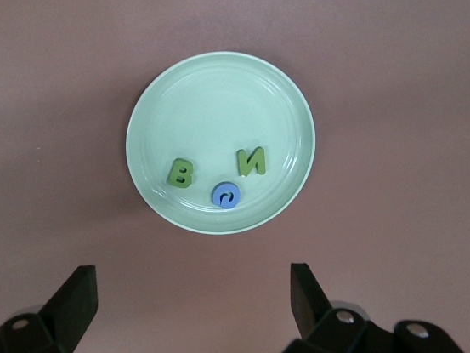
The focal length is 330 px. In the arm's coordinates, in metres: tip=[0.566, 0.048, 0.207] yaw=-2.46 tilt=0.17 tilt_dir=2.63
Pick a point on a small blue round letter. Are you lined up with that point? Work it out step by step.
Small blue round letter: at (226, 195)
Where the gripper would land: (191, 153)
Error right in the picture ≈ 0.039 m
Error up in the picture ≈ -0.050 m
Picture right, in the arm's axes = (cos(yaw), sin(yaw)) = (cos(-2.46), sin(-2.46)) = (-0.777, -0.630)
Picture up, in the arm's axes = (-sin(yaw), cos(yaw)) = (0.630, -0.777)
Move = error right * picture right + error up * picture up = 0.039 * (-0.777, -0.630) + (-0.050) * (0.630, -0.777) = (-0.062, 0.014) m
Goal = tip + move = (0.566, 0.048) + (-0.062, 0.014) = (0.504, 0.062) m
Length of the move = sqrt((-0.062)^2 + 0.014^2) = 0.064 m
Lined up (within 0.02 m)? 0.064 >= 0.02, so no
